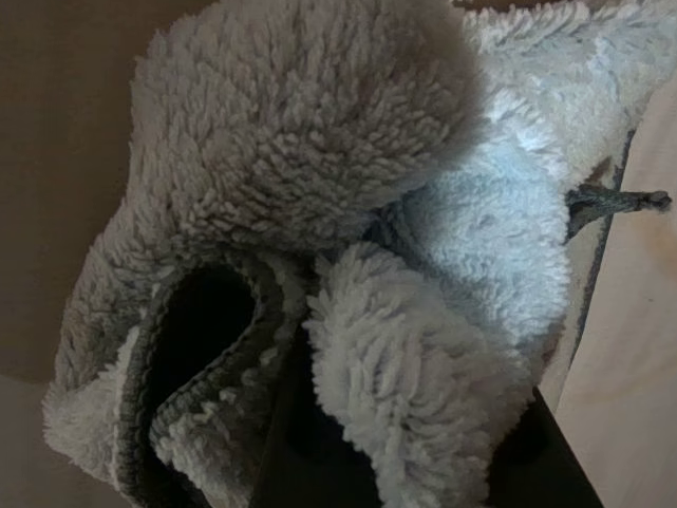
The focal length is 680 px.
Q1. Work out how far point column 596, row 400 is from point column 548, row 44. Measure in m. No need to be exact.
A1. Close to 0.12 m.

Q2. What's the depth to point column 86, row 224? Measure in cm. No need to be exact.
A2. Its depth is about 11 cm.

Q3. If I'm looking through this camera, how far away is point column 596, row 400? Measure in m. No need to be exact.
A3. Roughly 0.20 m from the viewpoint.

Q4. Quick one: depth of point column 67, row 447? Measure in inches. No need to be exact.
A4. Roughly 4 in from the viewpoint.

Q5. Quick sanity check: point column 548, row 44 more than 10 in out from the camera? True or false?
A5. false

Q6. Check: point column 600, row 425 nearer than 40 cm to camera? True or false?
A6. true

